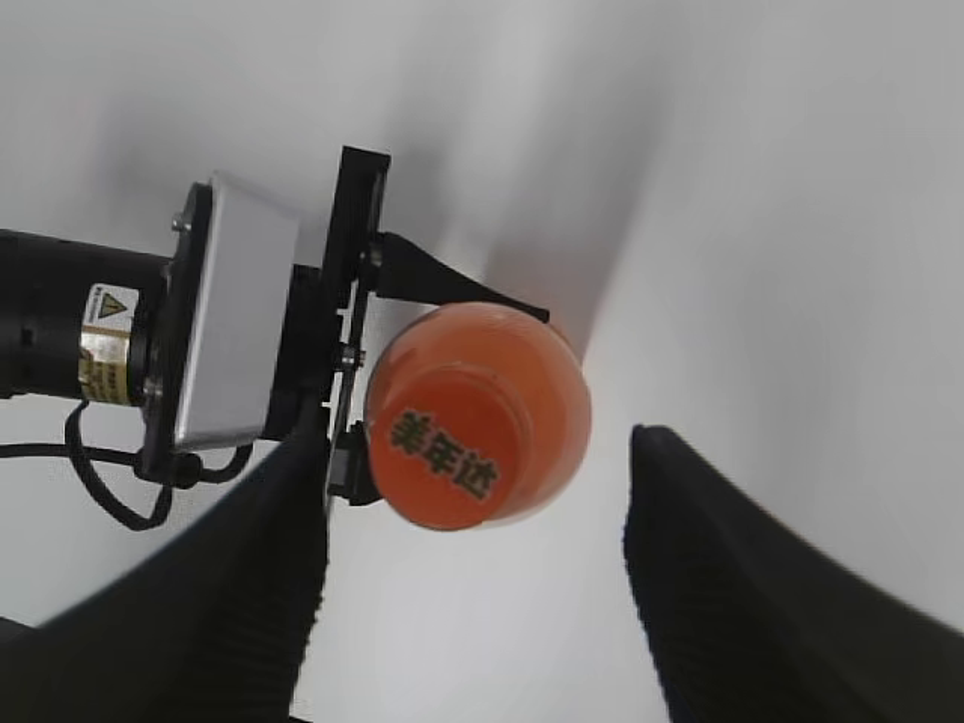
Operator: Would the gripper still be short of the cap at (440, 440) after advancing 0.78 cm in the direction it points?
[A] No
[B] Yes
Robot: [B] Yes
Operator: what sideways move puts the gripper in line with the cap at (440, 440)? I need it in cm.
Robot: Left 0.7 cm
